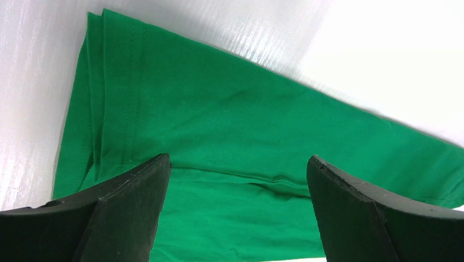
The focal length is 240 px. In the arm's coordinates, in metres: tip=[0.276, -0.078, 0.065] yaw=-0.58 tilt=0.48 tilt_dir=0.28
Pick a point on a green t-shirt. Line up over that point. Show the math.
Green t-shirt: at (219, 109)
Where the gripper would land: (215, 125)
Gap right in the image ≈ 0.003 m
Gap up in the image ≈ 0.014 m
Image right, in the arm's axes = (cos(yaw), sin(yaw)) = (cos(-0.58), sin(-0.58)) = (0.836, -0.548)
Image up, in the arm's axes = (-sin(yaw), cos(yaw)) = (0.548, 0.836)
Move = gap right × image right + gap up × image up = 0.003 × (0.836, -0.548) + 0.014 × (0.548, 0.836) = (0.010, 0.010) m
Target = tip + move = (0.276, -0.078) + (0.010, 0.010) = (0.286, -0.068) m
Length of the move = √(0.010² + 0.010²) = 0.014 m
Lined up already (within 0.02 m)? 0.014 < 0.02, so yes
